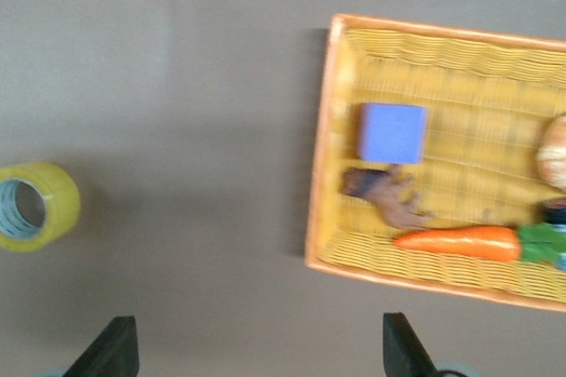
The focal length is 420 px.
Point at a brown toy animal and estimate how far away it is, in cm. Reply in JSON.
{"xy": [377, 187], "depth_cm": 48.9}
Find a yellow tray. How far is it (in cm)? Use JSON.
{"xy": [489, 90], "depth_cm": 49.2}
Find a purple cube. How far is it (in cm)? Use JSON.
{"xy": [391, 131], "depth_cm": 44.6}
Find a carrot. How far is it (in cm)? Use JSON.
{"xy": [489, 242], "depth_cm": 49.4}
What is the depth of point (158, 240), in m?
0.558
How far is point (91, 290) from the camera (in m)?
0.578
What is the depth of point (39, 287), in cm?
58.4
